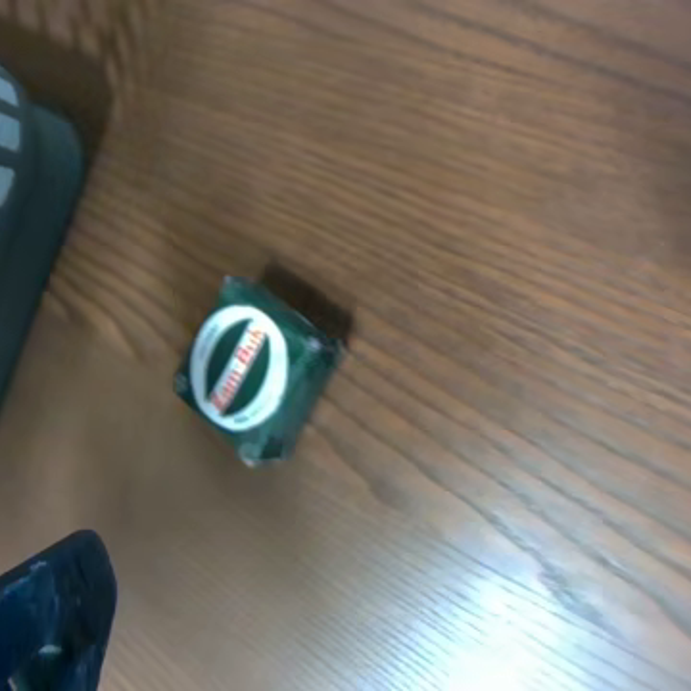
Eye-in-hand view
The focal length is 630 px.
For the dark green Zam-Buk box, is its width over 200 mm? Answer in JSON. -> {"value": false}
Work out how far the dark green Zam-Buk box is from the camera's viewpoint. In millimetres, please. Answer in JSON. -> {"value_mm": 274}
